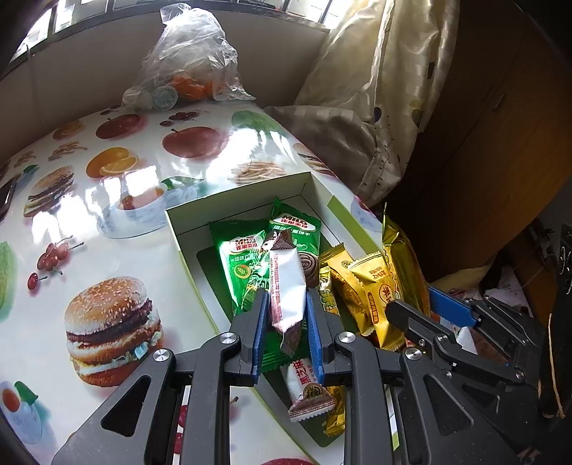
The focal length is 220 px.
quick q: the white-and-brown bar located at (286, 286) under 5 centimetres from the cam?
no
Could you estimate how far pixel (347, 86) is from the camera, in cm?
50.2 centimetres
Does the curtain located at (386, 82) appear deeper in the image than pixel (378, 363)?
yes
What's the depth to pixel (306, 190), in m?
0.226 metres
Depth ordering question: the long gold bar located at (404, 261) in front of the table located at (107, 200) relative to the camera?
yes
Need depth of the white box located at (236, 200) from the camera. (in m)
0.186 metres
